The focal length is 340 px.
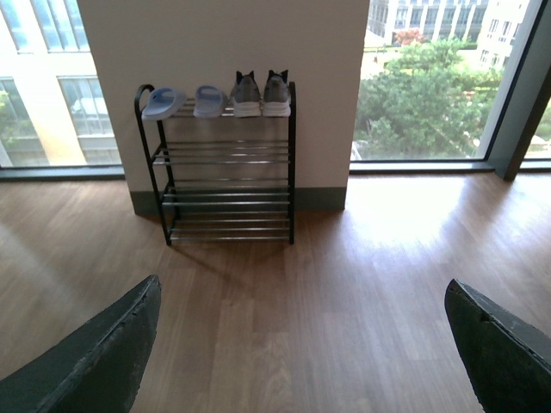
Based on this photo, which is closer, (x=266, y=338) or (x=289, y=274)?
(x=266, y=338)

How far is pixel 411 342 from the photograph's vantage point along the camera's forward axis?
0.93 m

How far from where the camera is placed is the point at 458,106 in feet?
5.60

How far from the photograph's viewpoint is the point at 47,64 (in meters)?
1.52

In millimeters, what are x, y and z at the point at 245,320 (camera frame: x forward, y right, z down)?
(993, -87, 319)

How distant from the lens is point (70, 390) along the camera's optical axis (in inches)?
2.40

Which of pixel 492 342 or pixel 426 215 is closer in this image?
pixel 492 342

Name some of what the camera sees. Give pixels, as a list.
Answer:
- rack (225, 194)

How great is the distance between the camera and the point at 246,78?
1.11 meters

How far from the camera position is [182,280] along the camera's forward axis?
1126mm

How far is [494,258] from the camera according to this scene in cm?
120.6

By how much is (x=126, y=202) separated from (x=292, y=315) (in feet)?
3.12

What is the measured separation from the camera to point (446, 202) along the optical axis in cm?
152.2

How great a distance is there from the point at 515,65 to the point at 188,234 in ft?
5.38

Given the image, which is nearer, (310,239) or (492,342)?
(492,342)

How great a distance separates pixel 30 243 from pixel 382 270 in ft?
4.29

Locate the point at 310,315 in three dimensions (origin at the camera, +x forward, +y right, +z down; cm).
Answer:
(100.6, 10.2, 30.8)

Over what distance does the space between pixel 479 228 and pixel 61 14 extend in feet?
6.32
